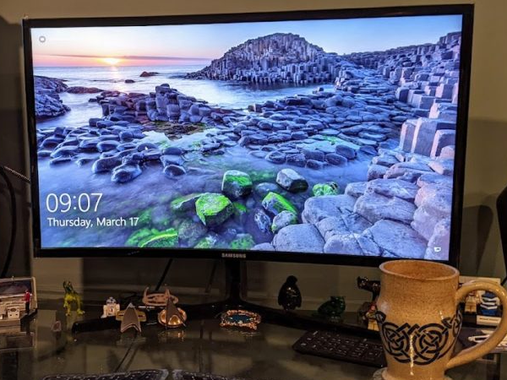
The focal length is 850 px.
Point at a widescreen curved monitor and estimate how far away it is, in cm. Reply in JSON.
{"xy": [252, 136], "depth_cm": 115.1}
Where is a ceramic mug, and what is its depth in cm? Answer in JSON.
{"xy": [427, 323], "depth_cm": 92.0}
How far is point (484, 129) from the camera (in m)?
1.234
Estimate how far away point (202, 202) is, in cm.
117.3
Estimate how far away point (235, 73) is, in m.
1.152
